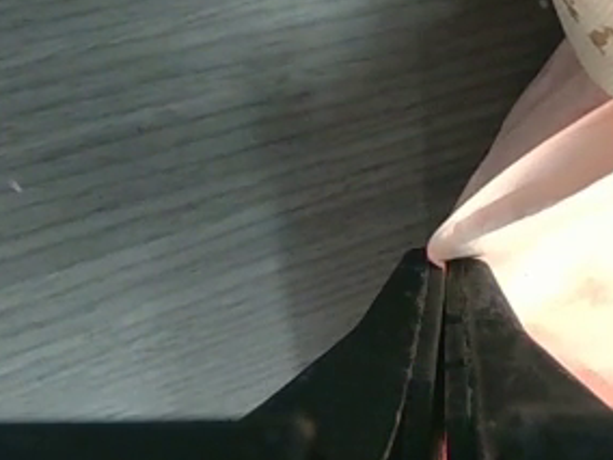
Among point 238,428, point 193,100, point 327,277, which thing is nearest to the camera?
point 238,428

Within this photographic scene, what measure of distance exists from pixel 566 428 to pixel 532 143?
108 millimetres

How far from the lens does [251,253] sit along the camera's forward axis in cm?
17.2

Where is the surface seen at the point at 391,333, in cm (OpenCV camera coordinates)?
(1.0, 1.2, 10.7)

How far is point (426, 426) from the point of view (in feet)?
0.264

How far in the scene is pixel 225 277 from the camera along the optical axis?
0.566 ft

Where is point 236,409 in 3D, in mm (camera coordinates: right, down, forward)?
(-12, 34, 186)

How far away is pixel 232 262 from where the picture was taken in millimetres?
171

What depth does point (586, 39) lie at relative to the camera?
0.124m

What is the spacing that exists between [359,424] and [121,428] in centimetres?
4.8

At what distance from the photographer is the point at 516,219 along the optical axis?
5.27 inches

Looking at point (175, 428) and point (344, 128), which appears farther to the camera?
point (344, 128)

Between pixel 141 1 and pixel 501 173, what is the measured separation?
0.061m

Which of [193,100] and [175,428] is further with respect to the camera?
[193,100]

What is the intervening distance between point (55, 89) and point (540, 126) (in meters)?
0.074

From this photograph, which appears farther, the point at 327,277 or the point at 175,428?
the point at 327,277

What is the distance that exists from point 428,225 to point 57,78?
0.246 ft

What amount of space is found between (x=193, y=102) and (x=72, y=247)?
3.1cm

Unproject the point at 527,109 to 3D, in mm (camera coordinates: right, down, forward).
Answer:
(35, -19, 144)

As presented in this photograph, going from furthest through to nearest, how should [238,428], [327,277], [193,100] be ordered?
[327,277], [193,100], [238,428]

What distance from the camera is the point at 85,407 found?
0.571ft

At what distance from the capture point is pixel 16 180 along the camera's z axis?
5.96 inches

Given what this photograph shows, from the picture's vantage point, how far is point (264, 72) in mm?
157
